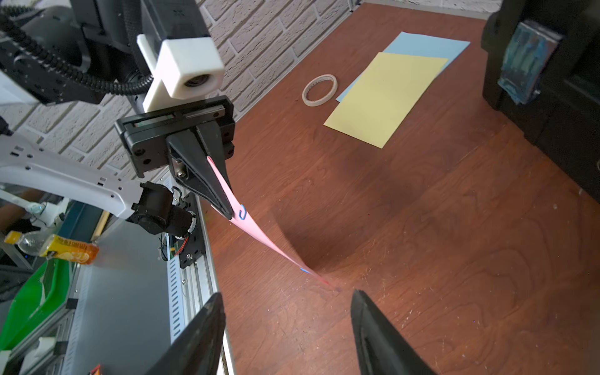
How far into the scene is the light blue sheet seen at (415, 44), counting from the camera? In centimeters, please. 44.4
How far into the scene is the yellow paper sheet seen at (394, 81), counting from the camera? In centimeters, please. 42.8
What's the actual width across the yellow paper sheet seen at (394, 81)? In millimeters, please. 205
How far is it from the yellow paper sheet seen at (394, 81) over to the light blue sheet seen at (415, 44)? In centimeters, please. 9.7
